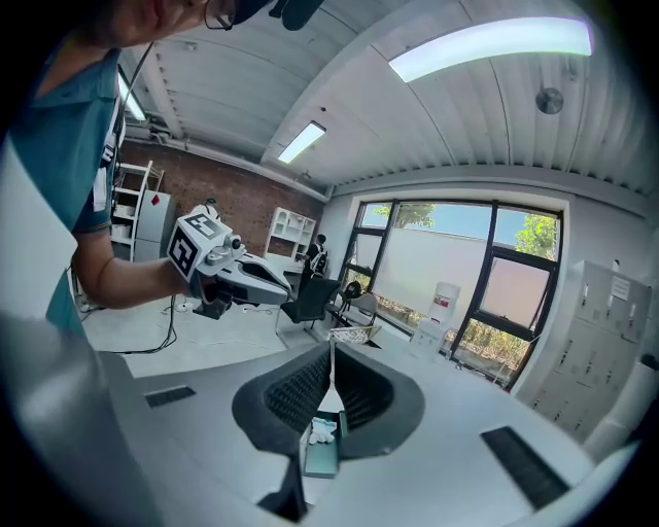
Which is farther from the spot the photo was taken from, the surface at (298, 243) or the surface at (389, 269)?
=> The surface at (298, 243)
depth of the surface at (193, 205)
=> Roughly 2.82 m
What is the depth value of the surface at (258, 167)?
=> Roughly 3.08 m
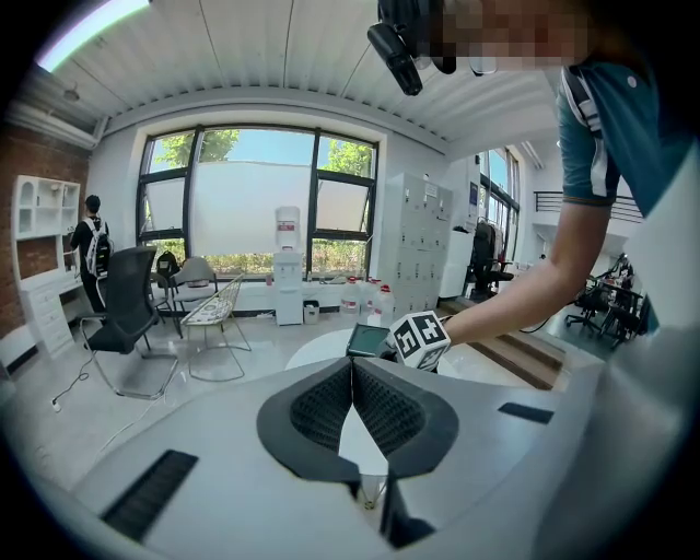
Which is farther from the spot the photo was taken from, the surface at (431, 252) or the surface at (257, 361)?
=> The surface at (431, 252)
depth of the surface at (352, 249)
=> Roughly 2.92 m
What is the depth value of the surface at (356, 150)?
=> Roughly 2.45 m
